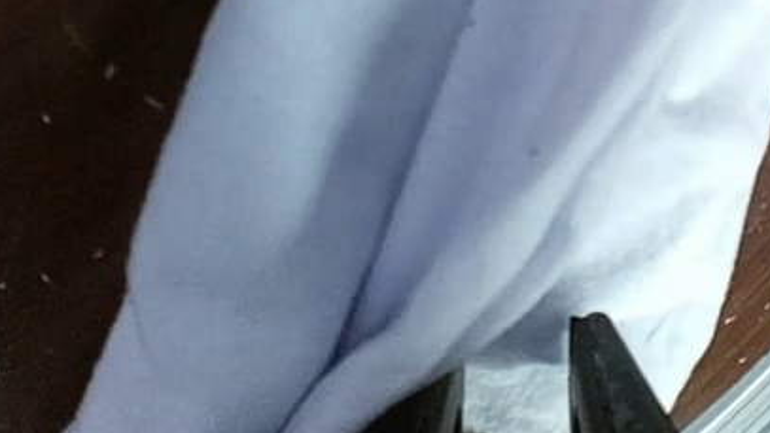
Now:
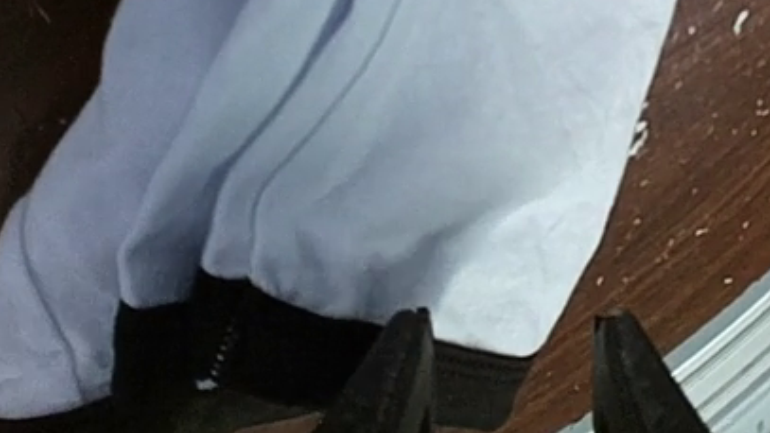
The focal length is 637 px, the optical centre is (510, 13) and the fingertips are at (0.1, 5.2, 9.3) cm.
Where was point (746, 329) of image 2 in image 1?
[748, 402]
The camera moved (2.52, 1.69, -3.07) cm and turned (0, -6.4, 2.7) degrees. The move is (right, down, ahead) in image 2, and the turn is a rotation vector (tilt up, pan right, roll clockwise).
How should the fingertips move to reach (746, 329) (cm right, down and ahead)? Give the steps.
Match in image 1: (748, 402)
Lens distortion: too large to triangulate
Depth by eye ≈ 21.6 cm
Right of the camera ≈ 9.2 cm
Down from the camera ≈ 12.4 cm
Offset = (right, down, depth) − fingertips = (9.2, 12.4, 21.6) − (0.1, 5.2, 9.3) = (9.1, 7.2, 12.3) cm
Is that point where the fingertips would close? no
